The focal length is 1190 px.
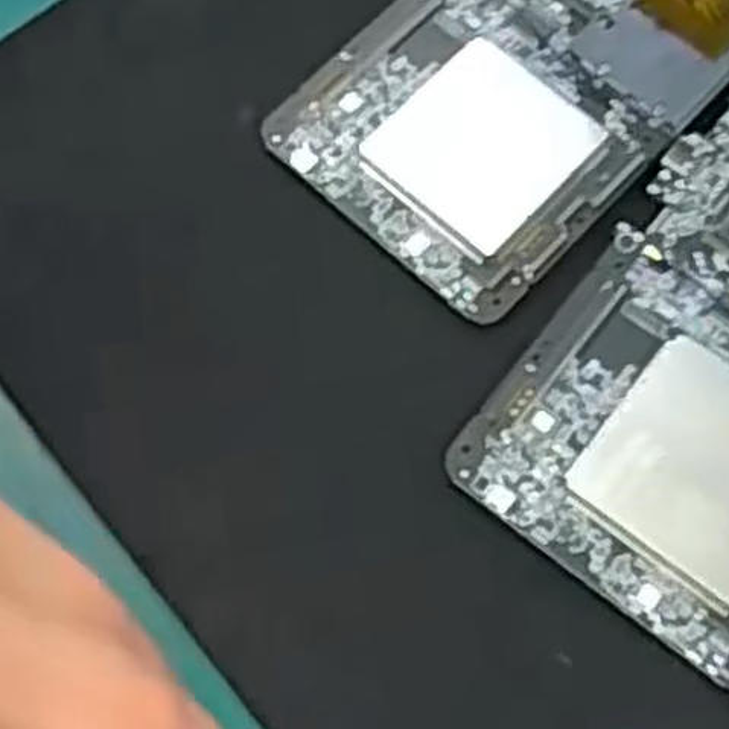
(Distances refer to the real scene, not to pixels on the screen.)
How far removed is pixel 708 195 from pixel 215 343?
0.111 meters

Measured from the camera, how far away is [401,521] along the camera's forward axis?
0.240 metres

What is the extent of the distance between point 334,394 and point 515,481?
44 millimetres

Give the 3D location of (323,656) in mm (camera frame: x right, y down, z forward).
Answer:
(-8, 56, 234)

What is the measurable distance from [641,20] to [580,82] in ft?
0.066

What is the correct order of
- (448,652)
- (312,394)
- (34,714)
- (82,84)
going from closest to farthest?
1. (34,714)
2. (448,652)
3. (312,394)
4. (82,84)

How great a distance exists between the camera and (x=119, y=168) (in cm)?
28.2

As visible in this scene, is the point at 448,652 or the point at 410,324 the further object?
the point at 410,324

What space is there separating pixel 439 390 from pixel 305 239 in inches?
1.90

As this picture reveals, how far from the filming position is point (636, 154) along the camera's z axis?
0.836ft

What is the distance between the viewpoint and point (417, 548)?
238 millimetres

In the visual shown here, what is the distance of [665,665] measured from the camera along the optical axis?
22.4 cm

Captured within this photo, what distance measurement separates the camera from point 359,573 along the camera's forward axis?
23.8cm

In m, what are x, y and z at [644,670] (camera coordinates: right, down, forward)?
(0.053, 0.058, 0.225)

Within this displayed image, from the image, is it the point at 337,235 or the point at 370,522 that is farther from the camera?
the point at 337,235

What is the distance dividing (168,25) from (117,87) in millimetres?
21

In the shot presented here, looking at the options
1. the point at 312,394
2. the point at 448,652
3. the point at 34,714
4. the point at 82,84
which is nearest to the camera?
the point at 34,714

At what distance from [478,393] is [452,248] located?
0.033 metres

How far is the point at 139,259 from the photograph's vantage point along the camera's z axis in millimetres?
272

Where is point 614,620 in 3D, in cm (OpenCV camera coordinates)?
(4.8, 4.9, 22.8)

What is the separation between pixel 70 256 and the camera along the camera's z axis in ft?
0.899

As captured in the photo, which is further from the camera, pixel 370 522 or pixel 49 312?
pixel 49 312

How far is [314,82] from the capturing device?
27.3cm
